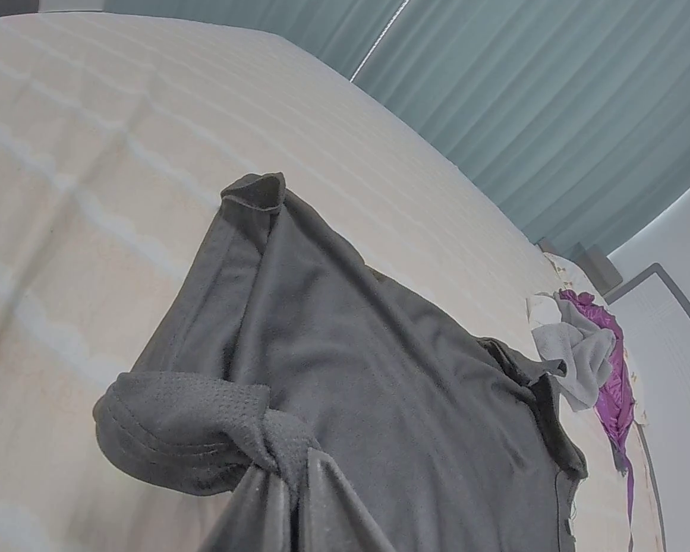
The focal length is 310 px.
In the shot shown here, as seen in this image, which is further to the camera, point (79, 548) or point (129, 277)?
point (129, 277)

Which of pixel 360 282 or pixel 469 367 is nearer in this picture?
pixel 360 282

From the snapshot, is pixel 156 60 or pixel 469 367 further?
pixel 156 60

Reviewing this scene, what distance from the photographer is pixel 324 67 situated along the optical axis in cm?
103.7

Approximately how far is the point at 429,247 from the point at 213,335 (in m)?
0.346

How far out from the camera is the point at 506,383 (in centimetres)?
31.2

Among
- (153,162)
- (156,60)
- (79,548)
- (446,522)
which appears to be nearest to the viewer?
(79,548)

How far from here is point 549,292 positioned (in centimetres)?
87.5

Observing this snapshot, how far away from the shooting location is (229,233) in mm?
203

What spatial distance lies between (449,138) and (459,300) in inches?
52.07

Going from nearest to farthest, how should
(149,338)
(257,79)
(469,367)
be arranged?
(149,338), (469,367), (257,79)

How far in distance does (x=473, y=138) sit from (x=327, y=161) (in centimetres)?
131.9

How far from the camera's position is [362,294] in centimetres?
25.5

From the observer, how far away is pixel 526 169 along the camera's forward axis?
144.8 cm

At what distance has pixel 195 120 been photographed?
279 millimetres

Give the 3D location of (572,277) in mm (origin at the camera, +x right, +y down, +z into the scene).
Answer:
(975, -7, 1188)

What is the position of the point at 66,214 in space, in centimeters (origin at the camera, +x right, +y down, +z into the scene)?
(-16.3, -4.1, 13.7)

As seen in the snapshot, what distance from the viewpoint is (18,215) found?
11.4 centimetres

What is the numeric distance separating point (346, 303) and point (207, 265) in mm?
107

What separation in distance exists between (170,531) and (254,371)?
8.2 centimetres

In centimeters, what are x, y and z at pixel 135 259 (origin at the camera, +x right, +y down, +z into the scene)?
(-12.0, -1.1, 15.3)

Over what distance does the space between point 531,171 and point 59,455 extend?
1.840 metres

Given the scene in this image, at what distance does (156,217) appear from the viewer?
17.9 centimetres
